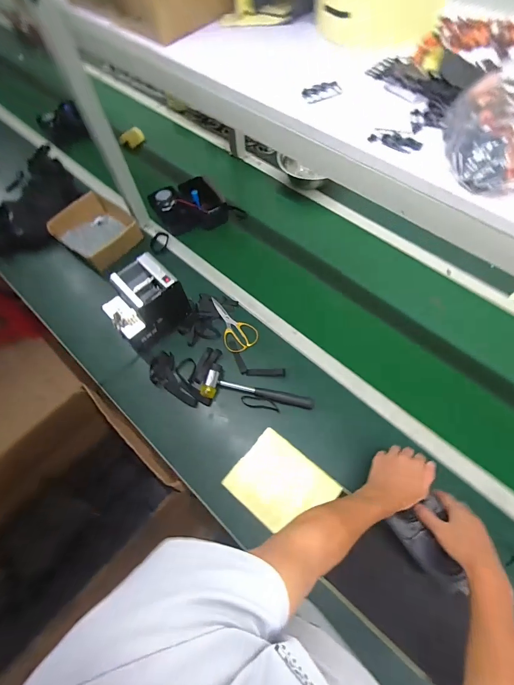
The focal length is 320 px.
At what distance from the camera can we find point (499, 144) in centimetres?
31.5

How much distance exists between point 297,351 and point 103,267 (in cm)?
60.7

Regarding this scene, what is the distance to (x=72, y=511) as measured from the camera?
36.29 inches

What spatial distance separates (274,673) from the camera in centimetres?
19.7

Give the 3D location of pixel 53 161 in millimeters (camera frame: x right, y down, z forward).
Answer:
(-714, -634, 1137)

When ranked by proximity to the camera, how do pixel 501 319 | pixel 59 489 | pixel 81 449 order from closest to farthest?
pixel 501 319
pixel 59 489
pixel 81 449

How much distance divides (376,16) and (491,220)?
47.0 centimetres

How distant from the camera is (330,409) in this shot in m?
0.744

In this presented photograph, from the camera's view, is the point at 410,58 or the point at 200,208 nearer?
the point at 410,58

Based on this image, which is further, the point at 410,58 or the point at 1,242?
the point at 1,242

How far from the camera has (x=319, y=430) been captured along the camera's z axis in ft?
2.430

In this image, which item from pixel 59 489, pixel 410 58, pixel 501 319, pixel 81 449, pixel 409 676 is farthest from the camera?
pixel 81 449

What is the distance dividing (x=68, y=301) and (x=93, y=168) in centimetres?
70.2

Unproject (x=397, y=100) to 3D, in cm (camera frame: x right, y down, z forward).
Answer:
(17.9, -30.8, 41.3)

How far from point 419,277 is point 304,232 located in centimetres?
35.4

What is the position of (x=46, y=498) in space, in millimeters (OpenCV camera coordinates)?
(-583, 433, 899)

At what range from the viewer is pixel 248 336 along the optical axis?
83.3 cm

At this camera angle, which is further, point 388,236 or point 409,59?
point 388,236

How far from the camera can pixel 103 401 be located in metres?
0.845

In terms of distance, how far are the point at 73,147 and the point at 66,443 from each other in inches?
43.23

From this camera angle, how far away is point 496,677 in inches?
14.00

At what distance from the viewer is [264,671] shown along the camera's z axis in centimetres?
19.3

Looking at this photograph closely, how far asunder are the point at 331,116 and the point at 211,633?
0.519 meters
